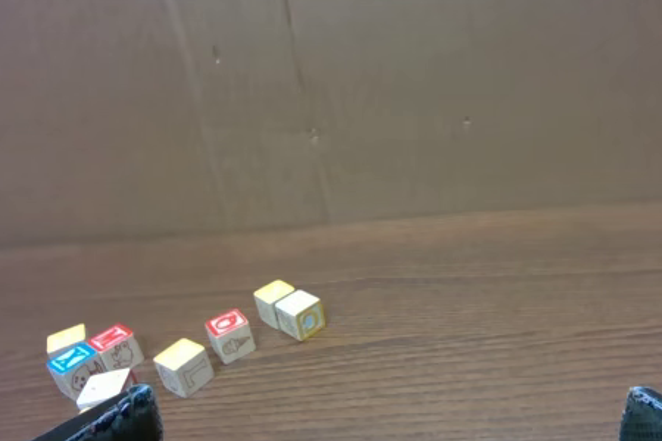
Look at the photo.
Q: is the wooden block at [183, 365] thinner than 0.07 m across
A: yes
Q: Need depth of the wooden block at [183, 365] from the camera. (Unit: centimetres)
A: About 36.7 cm.
